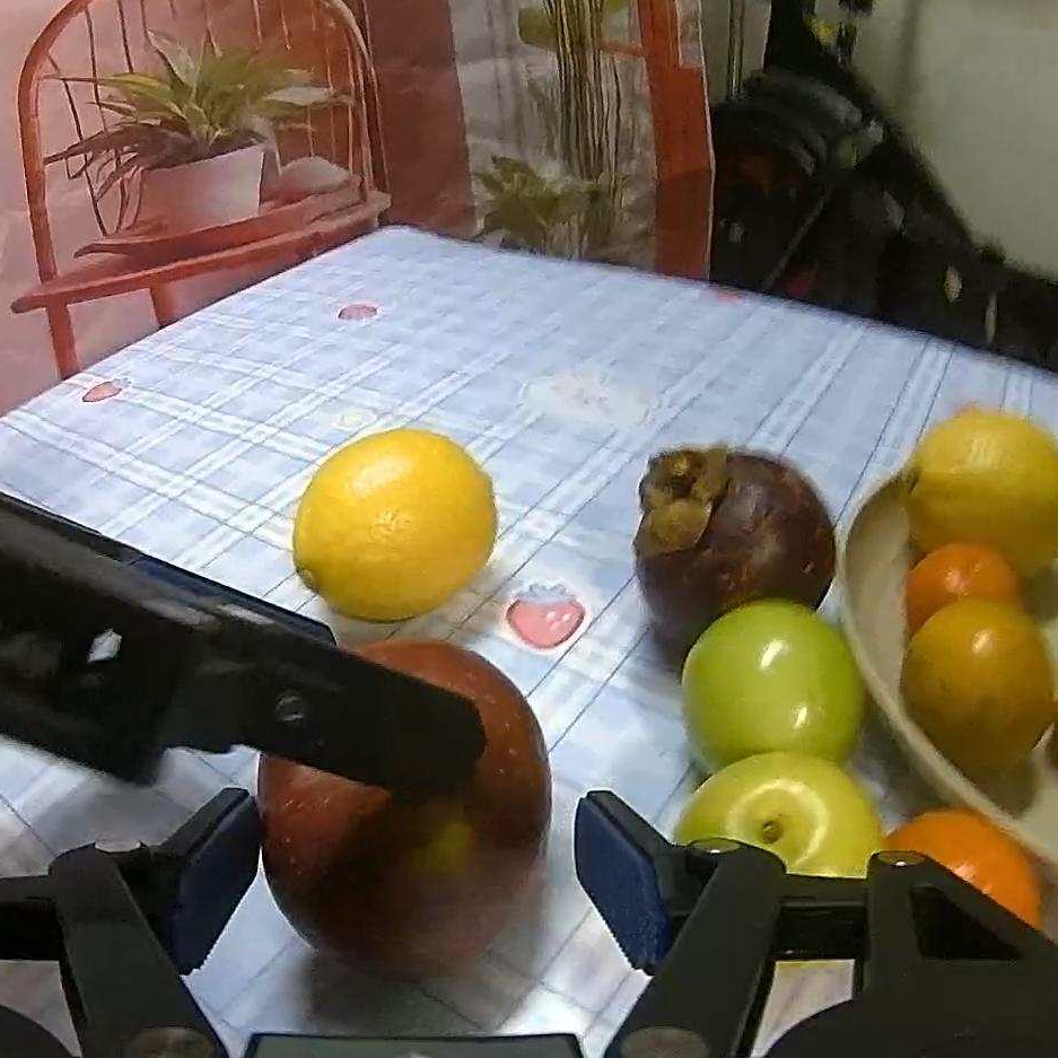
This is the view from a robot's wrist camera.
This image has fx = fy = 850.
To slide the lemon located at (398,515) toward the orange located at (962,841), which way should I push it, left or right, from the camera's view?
right
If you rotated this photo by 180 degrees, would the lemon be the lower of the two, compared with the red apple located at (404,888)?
yes
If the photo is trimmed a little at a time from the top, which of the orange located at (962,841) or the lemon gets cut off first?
the lemon
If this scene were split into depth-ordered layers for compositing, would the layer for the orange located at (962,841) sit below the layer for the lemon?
no
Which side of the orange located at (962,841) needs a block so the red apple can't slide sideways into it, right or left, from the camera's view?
left
